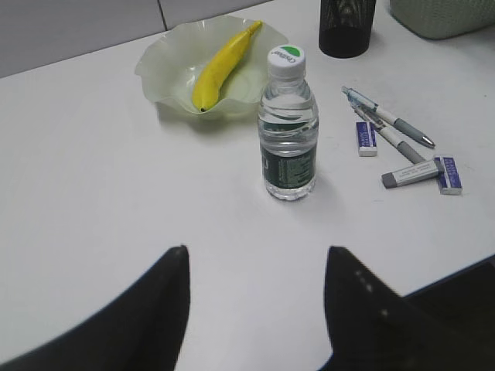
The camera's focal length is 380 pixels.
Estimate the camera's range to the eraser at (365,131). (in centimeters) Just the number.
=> 47
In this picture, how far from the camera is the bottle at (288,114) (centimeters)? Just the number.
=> 33
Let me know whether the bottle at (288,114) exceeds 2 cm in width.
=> yes
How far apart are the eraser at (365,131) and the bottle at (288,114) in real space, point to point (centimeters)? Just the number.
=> 17
